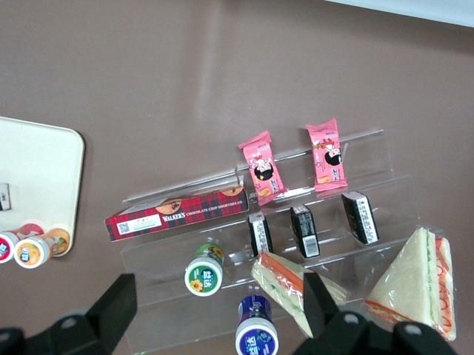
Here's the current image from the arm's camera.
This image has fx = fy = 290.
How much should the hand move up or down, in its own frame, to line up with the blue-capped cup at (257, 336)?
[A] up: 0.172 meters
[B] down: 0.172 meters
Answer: B
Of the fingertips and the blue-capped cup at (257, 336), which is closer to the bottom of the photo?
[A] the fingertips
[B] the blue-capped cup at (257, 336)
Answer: B
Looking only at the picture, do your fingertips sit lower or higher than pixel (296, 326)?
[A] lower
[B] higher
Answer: B
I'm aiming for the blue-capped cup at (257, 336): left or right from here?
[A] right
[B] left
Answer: A
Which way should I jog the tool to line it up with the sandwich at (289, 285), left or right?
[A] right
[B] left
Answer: A
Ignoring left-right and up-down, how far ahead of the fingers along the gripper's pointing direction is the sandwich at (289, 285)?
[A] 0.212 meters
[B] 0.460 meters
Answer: A
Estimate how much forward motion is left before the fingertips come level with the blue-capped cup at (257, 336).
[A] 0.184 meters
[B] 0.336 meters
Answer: A
